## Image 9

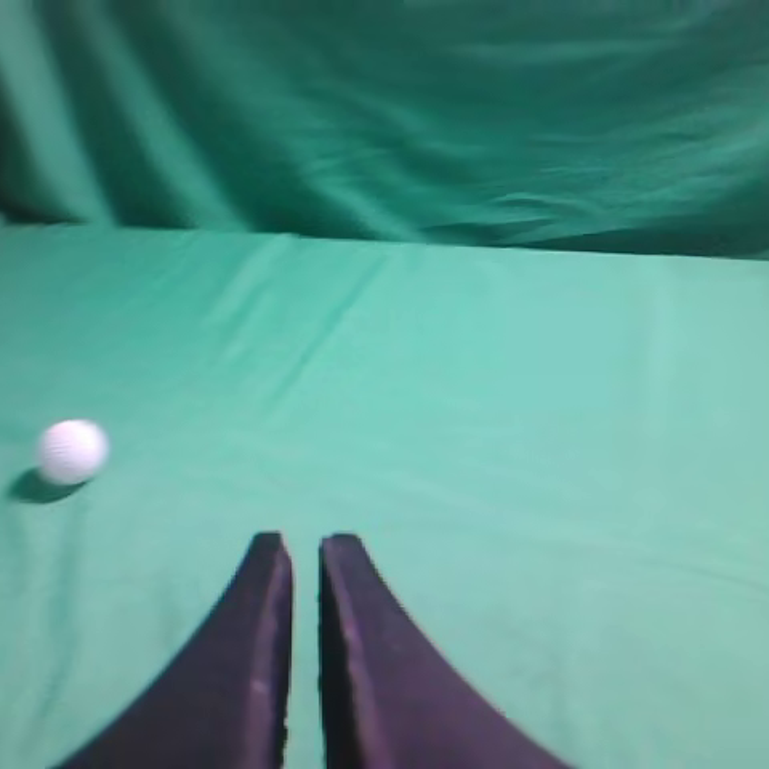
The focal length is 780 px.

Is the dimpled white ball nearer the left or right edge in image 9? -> Left.
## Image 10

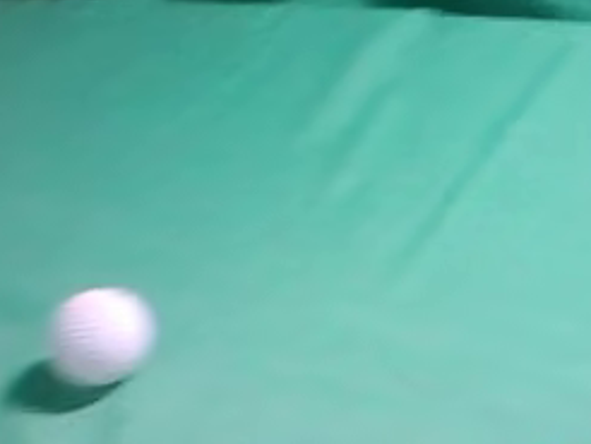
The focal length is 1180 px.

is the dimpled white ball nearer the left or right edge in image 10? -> Left.
